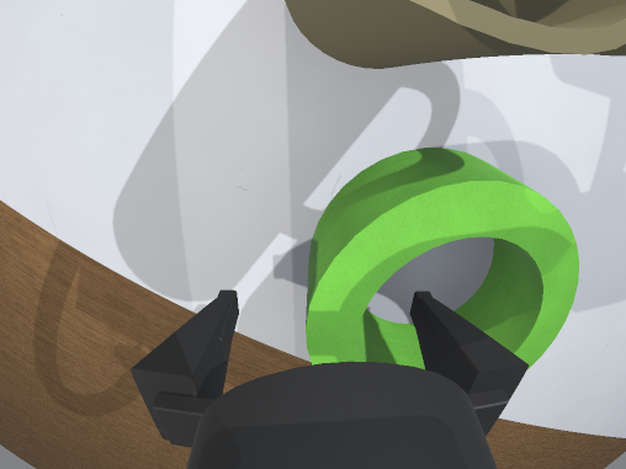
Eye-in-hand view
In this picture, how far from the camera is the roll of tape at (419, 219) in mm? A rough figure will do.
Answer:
The depth is 96 millimetres.
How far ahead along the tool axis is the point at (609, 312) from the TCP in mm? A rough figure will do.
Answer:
21 millimetres more.
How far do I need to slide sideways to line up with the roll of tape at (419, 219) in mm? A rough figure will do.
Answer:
That's 25 millimetres to the right.
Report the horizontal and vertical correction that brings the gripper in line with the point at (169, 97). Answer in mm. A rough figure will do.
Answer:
About 67 millimetres to the left and 82 millimetres up.
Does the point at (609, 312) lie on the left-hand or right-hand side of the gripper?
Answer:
Right!
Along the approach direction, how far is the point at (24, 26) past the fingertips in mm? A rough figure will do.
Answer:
About 29 millimetres along the axis.
